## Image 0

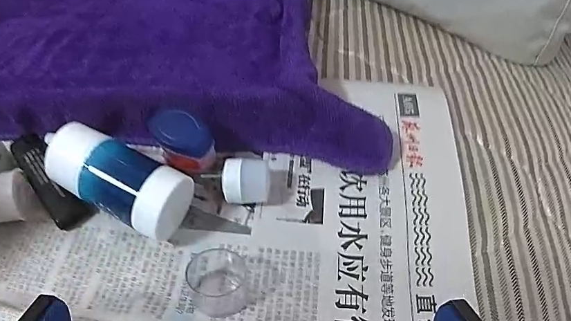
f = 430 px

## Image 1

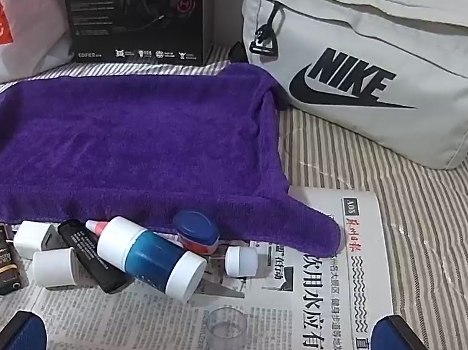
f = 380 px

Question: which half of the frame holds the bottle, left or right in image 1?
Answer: left

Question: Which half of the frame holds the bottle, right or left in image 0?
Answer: left

